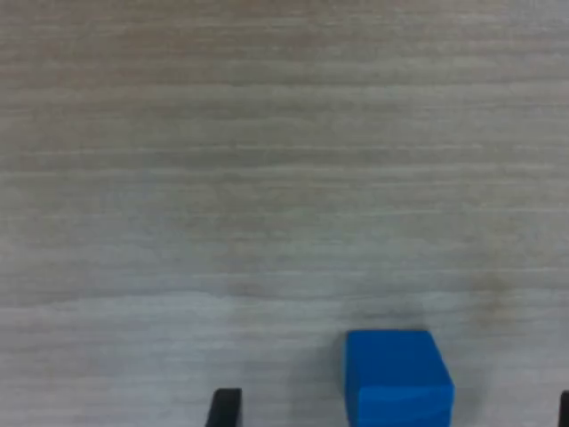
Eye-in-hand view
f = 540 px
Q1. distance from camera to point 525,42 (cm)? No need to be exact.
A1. 13 centimetres.

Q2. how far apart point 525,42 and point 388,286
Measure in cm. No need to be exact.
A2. 7 centimetres.

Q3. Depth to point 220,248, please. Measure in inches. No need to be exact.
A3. 6 inches.

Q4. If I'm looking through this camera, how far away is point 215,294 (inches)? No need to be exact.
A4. 6 inches.

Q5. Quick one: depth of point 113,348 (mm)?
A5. 166 millimetres.

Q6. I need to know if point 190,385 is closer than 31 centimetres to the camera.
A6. Yes.

